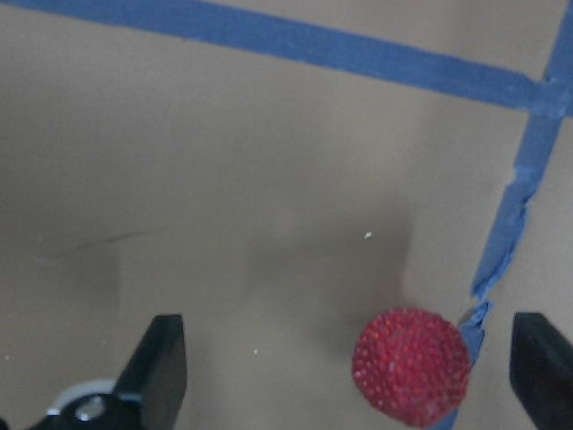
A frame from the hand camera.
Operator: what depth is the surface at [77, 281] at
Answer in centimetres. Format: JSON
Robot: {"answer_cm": 16}
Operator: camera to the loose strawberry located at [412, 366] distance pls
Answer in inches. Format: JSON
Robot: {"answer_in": 6}
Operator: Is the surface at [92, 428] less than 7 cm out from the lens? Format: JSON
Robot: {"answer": false}
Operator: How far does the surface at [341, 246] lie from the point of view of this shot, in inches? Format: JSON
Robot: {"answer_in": 6}
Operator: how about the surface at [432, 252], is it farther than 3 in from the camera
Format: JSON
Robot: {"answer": true}
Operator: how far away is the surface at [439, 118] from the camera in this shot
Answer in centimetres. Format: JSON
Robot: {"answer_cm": 15}
